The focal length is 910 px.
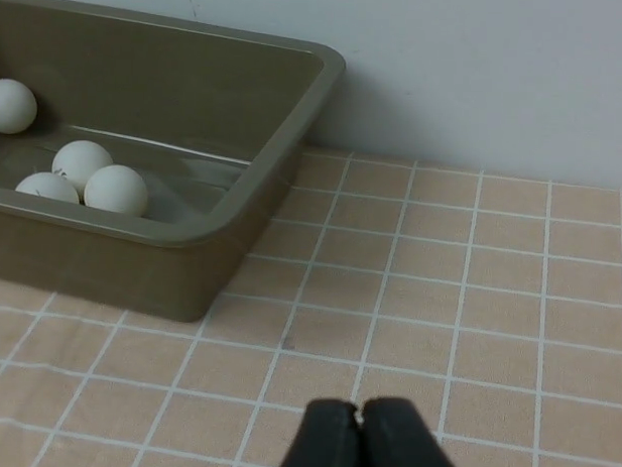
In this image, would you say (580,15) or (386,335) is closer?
(386,335)

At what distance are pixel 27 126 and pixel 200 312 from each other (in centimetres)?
25.5

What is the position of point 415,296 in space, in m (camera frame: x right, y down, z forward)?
(0.063, 0.038, 0.546)

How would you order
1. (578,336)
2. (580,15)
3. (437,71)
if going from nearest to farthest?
(578,336) → (580,15) → (437,71)

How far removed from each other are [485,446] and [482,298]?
11.1cm

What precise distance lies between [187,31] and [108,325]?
215 mm

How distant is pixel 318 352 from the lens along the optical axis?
20.10 inches

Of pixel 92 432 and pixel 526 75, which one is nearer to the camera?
pixel 92 432

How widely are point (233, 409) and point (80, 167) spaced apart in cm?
21.4

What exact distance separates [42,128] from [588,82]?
1.318 feet

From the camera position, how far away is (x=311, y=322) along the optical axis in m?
0.530

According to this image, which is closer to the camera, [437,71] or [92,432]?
[92,432]

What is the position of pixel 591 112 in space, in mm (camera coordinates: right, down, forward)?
(187, -81, 606)

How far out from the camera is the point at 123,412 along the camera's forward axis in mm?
480

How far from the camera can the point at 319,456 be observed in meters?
0.098

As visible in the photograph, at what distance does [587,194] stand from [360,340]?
0.214 metres

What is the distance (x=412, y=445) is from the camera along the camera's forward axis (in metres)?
0.100

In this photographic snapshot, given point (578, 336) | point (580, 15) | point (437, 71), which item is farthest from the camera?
point (437, 71)

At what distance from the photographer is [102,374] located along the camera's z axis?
50.1 centimetres

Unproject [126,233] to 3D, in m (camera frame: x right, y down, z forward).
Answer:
(-0.091, 0.000, 0.453)

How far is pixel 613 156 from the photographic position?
2.041ft

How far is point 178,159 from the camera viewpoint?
0.671m

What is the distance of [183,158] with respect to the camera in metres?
0.671
